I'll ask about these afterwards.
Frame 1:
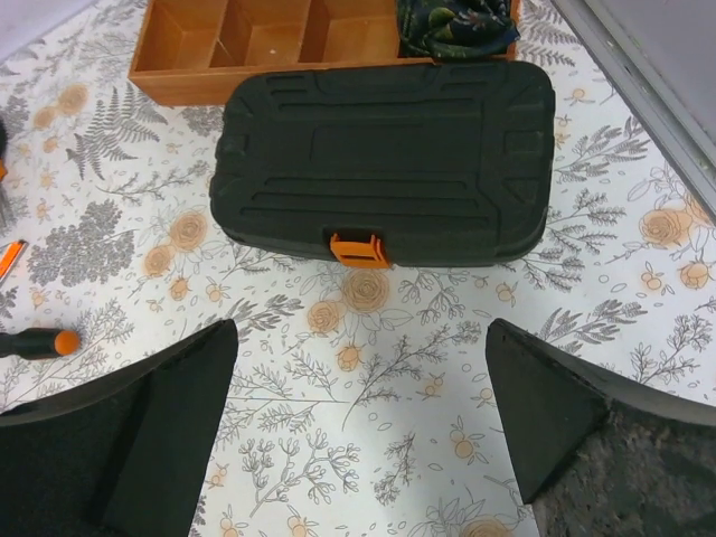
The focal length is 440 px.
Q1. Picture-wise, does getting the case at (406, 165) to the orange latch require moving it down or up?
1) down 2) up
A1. 1)

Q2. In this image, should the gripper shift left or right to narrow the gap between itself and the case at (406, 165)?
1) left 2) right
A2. 2)

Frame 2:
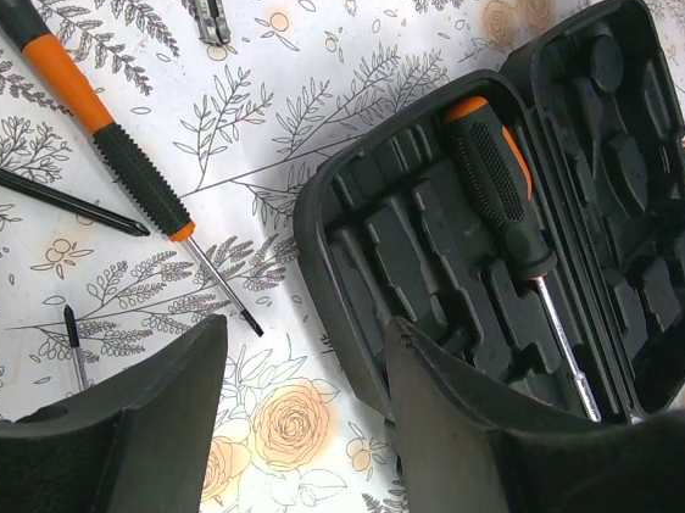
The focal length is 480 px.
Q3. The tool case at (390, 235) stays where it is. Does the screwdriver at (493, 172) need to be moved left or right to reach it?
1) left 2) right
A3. 1)

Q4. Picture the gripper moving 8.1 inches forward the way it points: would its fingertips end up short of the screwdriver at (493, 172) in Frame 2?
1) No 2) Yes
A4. 1)

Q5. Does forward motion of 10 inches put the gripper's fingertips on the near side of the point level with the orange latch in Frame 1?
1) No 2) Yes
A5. 1)

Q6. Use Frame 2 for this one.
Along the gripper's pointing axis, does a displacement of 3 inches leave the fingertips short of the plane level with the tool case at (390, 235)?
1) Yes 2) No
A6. 2)

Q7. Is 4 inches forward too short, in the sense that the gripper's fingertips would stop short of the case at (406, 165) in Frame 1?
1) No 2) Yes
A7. 2)

